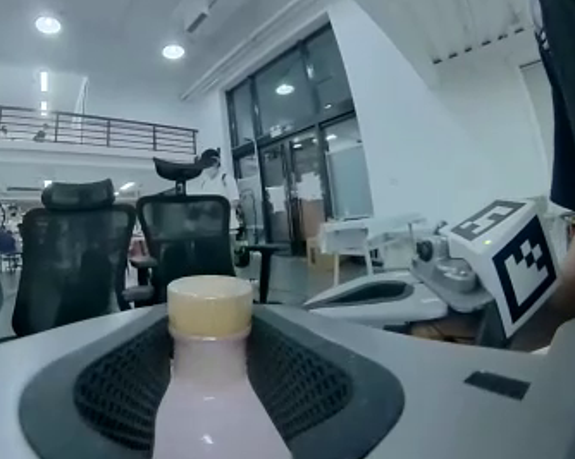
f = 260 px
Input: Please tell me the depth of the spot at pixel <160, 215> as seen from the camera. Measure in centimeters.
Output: 138.3 cm
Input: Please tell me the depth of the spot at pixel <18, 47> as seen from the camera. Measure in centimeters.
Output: 295.1 cm
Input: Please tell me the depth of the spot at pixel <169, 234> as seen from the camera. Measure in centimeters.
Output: 138.7 cm
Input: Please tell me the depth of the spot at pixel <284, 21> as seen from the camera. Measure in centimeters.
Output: 483.5 cm
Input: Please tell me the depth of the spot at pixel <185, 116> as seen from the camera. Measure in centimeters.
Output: 725.3 cm
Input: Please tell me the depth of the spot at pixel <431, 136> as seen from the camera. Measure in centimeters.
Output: 375.8 cm
